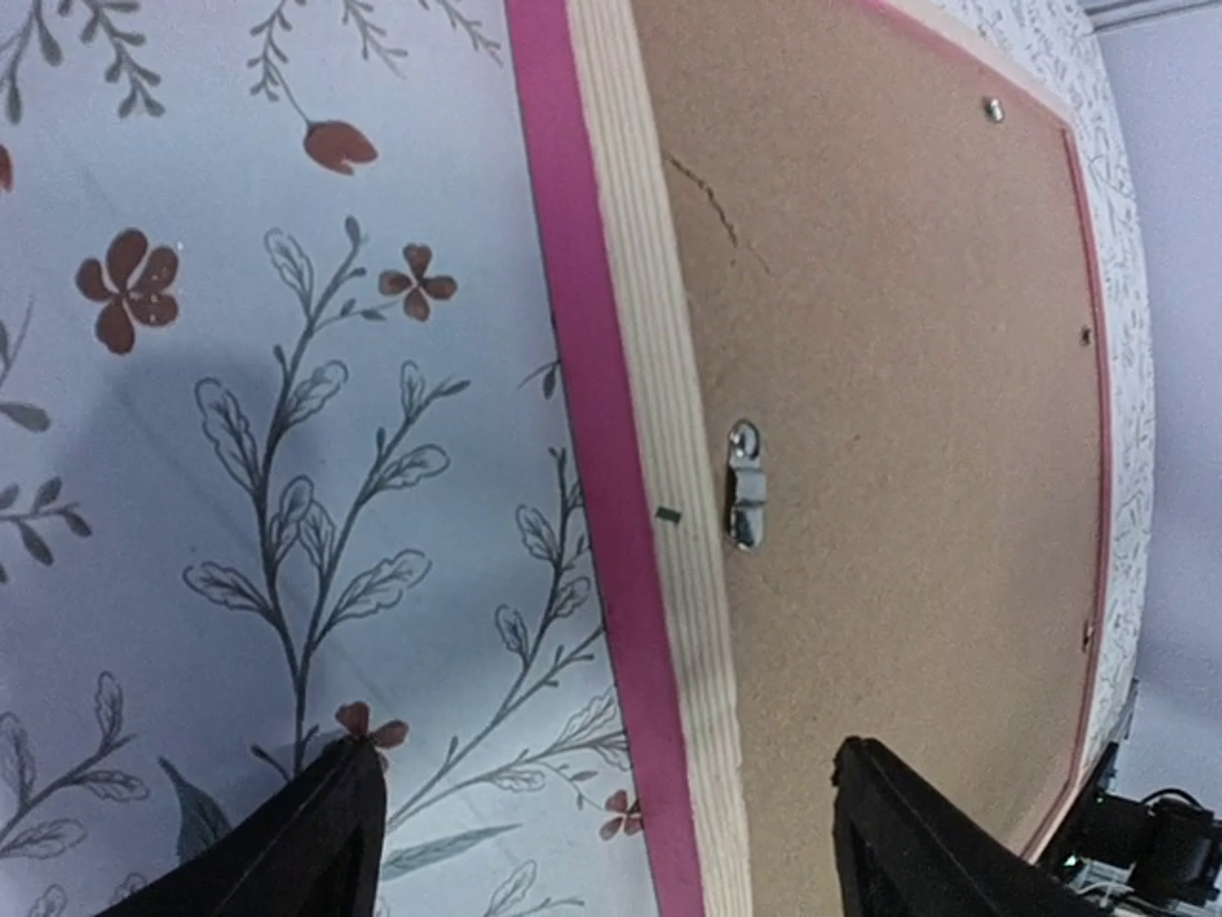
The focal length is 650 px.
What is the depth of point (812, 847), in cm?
14.7
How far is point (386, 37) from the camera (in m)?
0.092
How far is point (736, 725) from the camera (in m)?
0.116
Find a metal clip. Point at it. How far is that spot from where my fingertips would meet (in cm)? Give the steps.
Where the fingertips would meet: at (607, 778), depth ≈ 9.4 cm
Metal clip: at (745, 476), depth ≈ 12.3 cm
Ahead = object depth - fingertip depth = 12.3 - 9.4 = 2.9 cm
Right of the fingertips ≈ 2.7 cm
Down from the fingertips ≈ -4.7 cm
Distance = sqrt(ahead^2 + right^2 + down^2) = sqrt(2.9^2 + 2.7^2 + (-4.7)^2) = 6.1 cm
